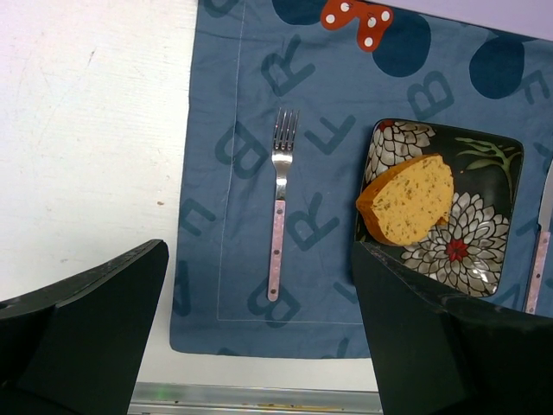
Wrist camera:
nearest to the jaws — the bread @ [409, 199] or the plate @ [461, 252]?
bread
